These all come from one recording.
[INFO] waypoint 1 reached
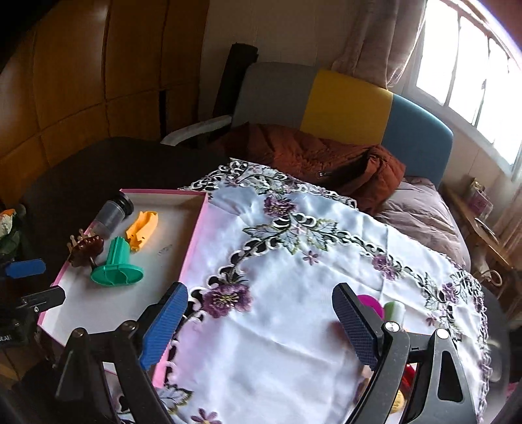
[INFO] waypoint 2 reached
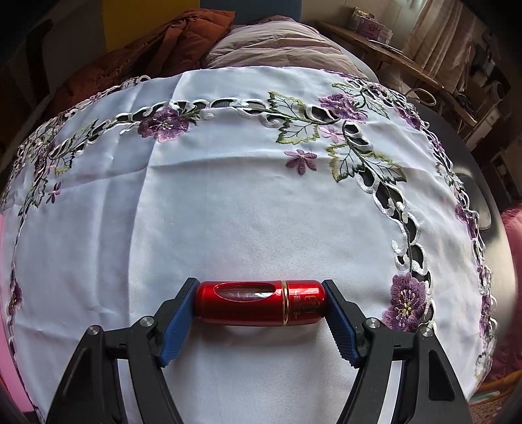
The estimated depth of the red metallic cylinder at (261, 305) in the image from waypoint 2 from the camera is 3.7 in.
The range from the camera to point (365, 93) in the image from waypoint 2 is 9.1 in.
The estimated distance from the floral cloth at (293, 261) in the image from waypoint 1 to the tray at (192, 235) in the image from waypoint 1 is 5.8 in.
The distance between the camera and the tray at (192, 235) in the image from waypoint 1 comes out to 10.0 in.
